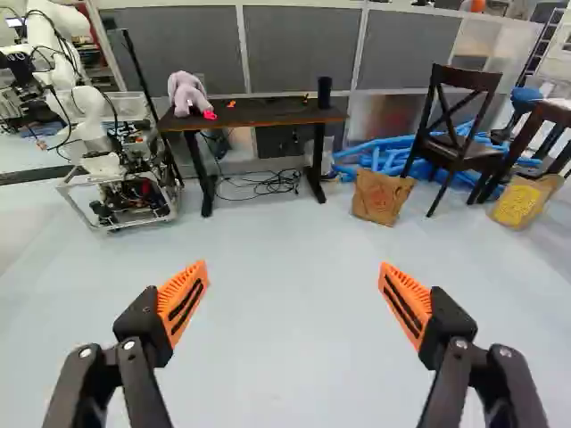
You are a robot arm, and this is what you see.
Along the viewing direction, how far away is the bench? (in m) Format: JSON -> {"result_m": 1.3}
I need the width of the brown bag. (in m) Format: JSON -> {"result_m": 0.3}
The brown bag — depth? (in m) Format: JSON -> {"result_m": 1.4}
